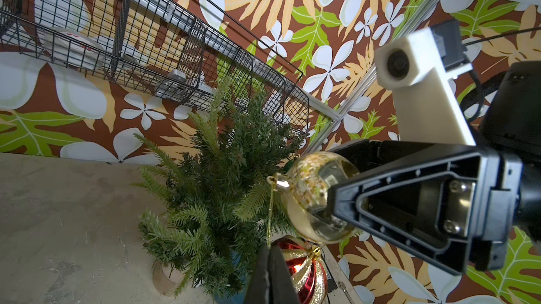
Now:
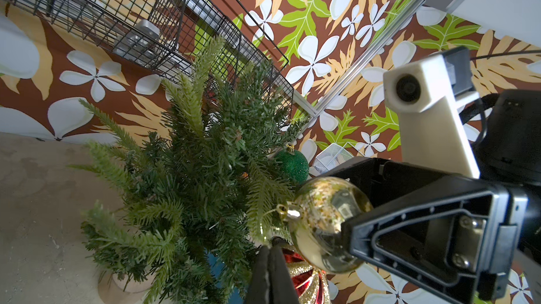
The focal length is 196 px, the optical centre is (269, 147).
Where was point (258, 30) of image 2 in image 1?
[271, 51]
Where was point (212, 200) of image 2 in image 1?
[227, 206]
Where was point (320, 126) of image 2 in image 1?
[345, 129]
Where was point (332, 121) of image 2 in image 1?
[357, 122]
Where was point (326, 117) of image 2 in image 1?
[350, 119]
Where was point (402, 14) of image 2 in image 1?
[424, 4]
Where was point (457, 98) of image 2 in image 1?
moved
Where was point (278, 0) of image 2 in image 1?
[287, 21]
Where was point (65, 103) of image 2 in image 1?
[124, 133]
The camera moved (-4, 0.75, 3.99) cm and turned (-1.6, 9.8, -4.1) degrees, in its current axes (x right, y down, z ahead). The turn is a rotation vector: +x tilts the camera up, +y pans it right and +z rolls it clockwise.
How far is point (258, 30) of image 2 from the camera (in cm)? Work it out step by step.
Match in image 1: (271, 51)
Lens distortion: small, but non-square pixels can throw off triangulation
Depth ≈ 49.2 cm
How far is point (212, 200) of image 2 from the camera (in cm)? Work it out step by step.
Match in image 1: (227, 206)
Lens distortion: small
With the camera's turn undone = (227, 206) rotated by (1.6, -9.8, 4.1) degrees = (187, 199)
Parallax in x = 187 - 212 = -25 px
Pixels from centre = 187 - 269 = -82 px
Depth = (focal length × move right - pixels from centre × move ahead) / parallax = (196 × (-4) - (-82) × 3.99) / (-25) = (-784 - (-327.18)) / (-25) = -456.82 / (-25) = 18.3 cm
